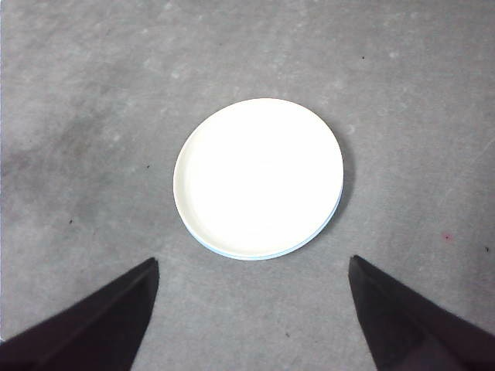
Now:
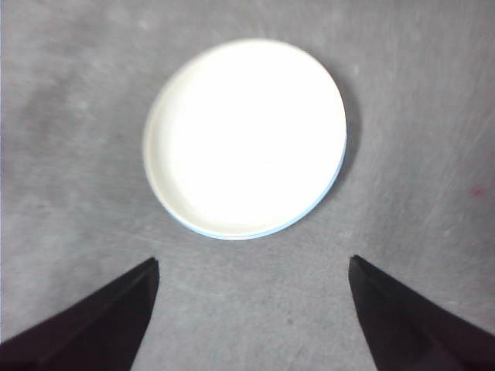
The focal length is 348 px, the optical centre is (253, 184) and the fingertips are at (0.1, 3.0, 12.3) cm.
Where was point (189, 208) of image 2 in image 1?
[206, 231]
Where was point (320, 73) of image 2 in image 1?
[322, 128]
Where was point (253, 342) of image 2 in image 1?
[254, 350]
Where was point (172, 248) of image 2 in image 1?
[188, 266]
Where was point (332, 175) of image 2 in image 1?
[331, 209]
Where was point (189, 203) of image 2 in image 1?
[207, 228]
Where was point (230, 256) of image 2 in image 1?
[238, 275]
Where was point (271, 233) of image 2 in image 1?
[275, 257]
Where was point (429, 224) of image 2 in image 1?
[407, 260]
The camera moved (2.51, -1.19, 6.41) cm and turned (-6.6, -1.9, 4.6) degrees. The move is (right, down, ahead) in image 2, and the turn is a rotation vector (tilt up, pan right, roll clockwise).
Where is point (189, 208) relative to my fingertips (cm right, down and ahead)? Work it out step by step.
Same point in image 1: (206, 231)
Lens distortion: small
Without the rotation = (206, 231) rotated by (6.6, 1.9, -4.6) degrees = (220, 194)
Shift in x = 220 - 189 = 31 px
Pixels from centre = 220 - 253 = -33 px
Depth = (focal length × move right - pixels from centre × move ahead) / shift = (348 × 2.51 - (-33) × 6.41) / 31 = (873.48 - (-211.53)) / 31 = 1085.01 / 31 = 35.0 cm
Right of the camera = (x - centre x) × depth / focal length = (189 - 253) × 35.0 / 348 = -6.4 cm
Down from the camera = (y - centre y) × depth / focal length = (208 - 184) × 35.0 / 348 = 2.4 cm
Offset = (right, down, depth) - fingertips = (-6.4, 2.4, 35.0) - (0.1, 3.0, 12.3) = (-6.5, -0.6, 22.7) cm
Between the fingers? no
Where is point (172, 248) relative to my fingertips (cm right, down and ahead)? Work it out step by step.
Same point in image 1: (188, 266)
Lens distortion: small
Without the rotation = (188, 266) rotated by (6.6, 1.9, -4.6) degrees = (206, 229)
Shift in x = 206 - 172 = 34 px
Pixels from centre = 206 - 253 = -47 px
Depth = (focal length × move right - pixels from centre × move ahead) / shift = (348 × 2.51 - (-47) × 6.41) / 34 = (873.48 - (-301.27)) / 34 = 1174.75 / 34 = 34.6 cm
Right of the camera = (x - centre x) × depth / focal length = (172 - 253) × 34.6 / 348 = -8.1 cm
Down from the camera = (y - centre y) × depth / focal length = (248 - 184) × 34.6 / 348 = 6.4 cm
Offset = (right, down, depth) - fingertips = (-8.1, 6.4, 34.6) - (0.1, 3.0, 12.3) = (-8.2, 3.4, 22.3) cm
Between the fingers? no
